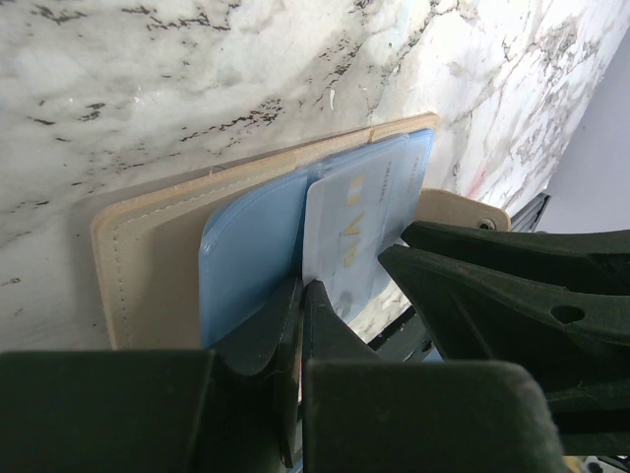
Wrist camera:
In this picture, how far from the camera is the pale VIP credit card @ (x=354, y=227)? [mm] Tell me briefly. About 157 millimetres.
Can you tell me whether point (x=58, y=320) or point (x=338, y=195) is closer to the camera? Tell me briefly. It looks like point (x=58, y=320) is nearer.
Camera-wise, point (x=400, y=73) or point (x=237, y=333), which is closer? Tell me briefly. That would be point (x=237, y=333).
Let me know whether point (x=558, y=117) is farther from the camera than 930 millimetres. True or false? false
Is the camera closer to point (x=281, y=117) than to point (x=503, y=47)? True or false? true
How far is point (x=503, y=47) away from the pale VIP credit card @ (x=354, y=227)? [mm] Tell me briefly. ~143 millimetres
